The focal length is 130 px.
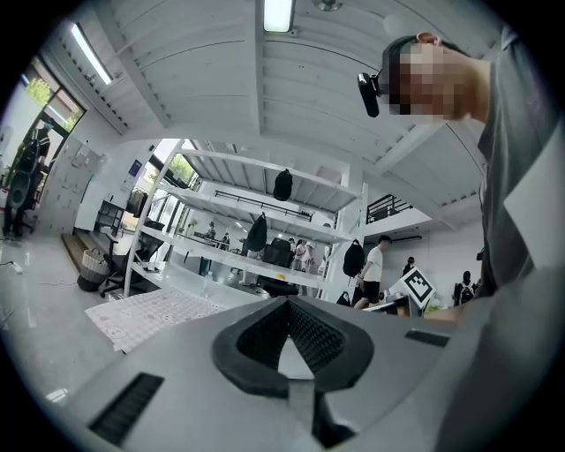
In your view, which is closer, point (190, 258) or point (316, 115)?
point (316, 115)

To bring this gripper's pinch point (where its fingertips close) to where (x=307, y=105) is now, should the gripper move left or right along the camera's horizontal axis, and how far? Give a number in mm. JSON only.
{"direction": "right", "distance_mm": 266}

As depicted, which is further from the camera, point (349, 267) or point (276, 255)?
point (276, 255)

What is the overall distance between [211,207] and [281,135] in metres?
1.35

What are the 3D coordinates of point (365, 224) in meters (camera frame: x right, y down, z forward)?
(0.676, -0.022, 1.012)

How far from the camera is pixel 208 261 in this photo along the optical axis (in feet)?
8.80

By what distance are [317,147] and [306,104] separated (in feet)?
1.92

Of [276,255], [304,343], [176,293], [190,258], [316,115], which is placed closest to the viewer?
[304,343]

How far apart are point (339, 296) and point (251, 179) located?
5.055ft

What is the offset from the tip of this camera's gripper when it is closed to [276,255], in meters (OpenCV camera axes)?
(-0.120, 0.384, 1.909)

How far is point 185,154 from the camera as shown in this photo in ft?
3.55

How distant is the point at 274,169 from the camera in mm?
1046

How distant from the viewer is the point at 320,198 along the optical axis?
4.448ft

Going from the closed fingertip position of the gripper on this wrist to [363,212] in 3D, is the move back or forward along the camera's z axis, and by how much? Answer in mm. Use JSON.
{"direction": "forward", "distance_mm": 924}

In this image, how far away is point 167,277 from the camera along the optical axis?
0.89 m

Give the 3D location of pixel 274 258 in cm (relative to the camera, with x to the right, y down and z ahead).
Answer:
(-13.7, 47.4, 199.6)

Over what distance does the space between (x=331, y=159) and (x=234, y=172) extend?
4.209 feet

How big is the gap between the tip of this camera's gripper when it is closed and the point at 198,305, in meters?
0.96

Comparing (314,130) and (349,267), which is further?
(314,130)

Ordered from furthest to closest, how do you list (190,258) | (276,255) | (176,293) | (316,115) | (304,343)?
(190,258) > (276,255) > (316,115) > (176,293) > (304,343)

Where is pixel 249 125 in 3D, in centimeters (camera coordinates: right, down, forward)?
(-50.7, -149.0, 164.2)

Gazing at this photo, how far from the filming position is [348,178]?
1.58m

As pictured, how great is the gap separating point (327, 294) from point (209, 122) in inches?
115.83

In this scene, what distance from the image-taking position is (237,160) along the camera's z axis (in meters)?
1.03

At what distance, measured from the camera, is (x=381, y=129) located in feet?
3.85

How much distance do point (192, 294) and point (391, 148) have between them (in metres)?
2.69

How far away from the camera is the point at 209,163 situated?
47.21 inches
